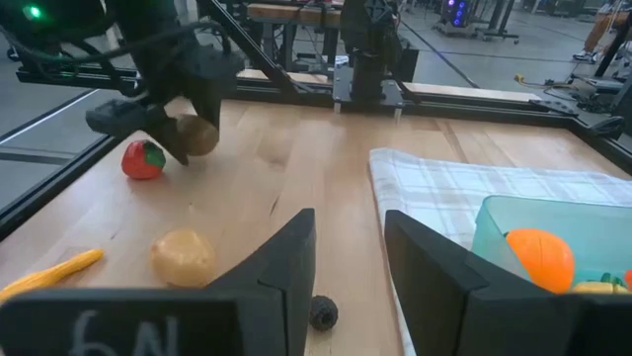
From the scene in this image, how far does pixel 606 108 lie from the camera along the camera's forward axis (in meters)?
2.97

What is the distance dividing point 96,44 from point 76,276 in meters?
0.20

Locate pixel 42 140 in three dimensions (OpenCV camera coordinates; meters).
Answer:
(-1.707, -0.212, 1.986)

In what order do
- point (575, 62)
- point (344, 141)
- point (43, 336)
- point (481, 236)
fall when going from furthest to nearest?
1. point (575, 62)
2. point (344, 141)
3. point (481, 236)
4. point (43, 336)

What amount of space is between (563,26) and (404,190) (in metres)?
6.29

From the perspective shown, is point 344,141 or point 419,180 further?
point 344,141

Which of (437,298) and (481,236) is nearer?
(437,298)

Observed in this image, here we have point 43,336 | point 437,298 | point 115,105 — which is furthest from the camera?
point 115,105

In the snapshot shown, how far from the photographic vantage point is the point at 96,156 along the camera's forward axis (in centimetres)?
39.8

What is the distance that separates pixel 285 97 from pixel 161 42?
11.31 inches

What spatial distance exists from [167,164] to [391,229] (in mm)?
363

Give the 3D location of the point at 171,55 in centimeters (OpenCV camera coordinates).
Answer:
(-14.1, -11.6, 31.2)

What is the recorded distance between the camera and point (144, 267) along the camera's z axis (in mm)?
270

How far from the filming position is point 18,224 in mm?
301

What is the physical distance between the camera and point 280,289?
0.199ft

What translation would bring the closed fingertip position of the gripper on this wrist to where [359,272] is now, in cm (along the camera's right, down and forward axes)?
(2.9, 6.7, 17.0)

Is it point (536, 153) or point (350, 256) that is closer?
point (350, 256)

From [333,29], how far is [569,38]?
5035 mm

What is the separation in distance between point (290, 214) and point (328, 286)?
0.308 ft

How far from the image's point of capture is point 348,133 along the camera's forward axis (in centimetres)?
49.9

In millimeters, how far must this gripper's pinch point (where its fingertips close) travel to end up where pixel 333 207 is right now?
240

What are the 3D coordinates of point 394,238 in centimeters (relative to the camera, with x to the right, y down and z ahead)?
(2.3, 1.9, 9.4)

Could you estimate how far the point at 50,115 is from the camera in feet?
7.44

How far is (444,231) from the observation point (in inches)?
12.52

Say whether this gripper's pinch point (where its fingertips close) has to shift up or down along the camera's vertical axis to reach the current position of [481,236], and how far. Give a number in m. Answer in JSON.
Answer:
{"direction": "down", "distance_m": 0.031}

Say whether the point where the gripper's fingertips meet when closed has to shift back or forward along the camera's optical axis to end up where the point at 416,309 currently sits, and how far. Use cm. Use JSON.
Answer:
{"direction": "back", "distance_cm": 2.9}

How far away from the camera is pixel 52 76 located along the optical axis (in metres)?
0.57
